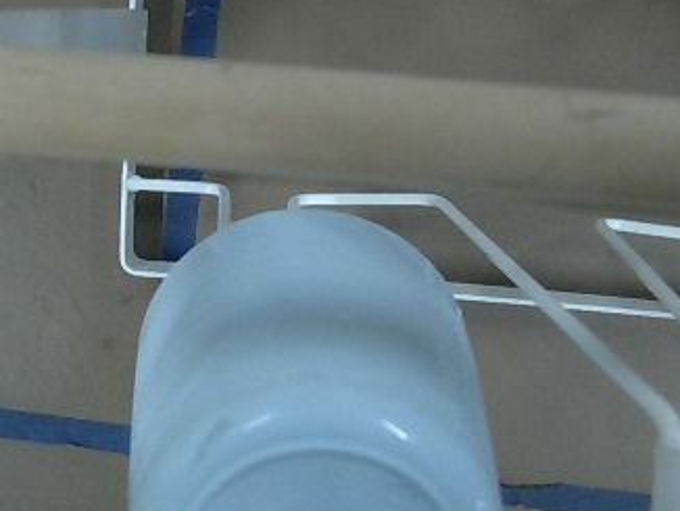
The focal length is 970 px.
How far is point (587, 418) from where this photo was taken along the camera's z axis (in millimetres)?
313

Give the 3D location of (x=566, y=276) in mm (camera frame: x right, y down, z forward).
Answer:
(68, 6, 302)

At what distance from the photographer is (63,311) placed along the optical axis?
29.8 cm

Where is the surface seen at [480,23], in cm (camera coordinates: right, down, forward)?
(4.0, -6.7, 28.4)

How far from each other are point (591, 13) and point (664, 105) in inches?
7.02

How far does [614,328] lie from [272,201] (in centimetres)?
11.1

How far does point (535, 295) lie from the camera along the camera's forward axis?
0.302 metres

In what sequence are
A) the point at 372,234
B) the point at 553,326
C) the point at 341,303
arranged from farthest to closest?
the point at 553,326, the point at 372,234, the point at 341,303

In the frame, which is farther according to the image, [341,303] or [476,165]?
[341,303]

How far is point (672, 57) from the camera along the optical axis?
28.9 cm

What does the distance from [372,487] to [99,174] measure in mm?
176

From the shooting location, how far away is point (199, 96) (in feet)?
0.365

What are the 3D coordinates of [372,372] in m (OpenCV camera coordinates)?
(0.005, 0.018, 0.150)

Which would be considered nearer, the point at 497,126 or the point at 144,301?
the point at 497,126

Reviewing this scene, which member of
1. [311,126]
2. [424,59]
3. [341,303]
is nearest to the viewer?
[311,126]

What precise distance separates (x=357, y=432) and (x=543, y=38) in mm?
179

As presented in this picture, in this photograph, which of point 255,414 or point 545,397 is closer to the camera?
point 255,414

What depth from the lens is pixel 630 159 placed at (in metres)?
0.115

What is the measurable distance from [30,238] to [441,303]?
0.501ft

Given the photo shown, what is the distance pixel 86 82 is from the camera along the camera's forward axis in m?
0.110

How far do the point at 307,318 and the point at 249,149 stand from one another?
0.180 feet

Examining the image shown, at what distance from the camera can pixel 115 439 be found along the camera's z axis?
12.14 inches

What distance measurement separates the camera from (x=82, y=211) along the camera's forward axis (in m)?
0.291
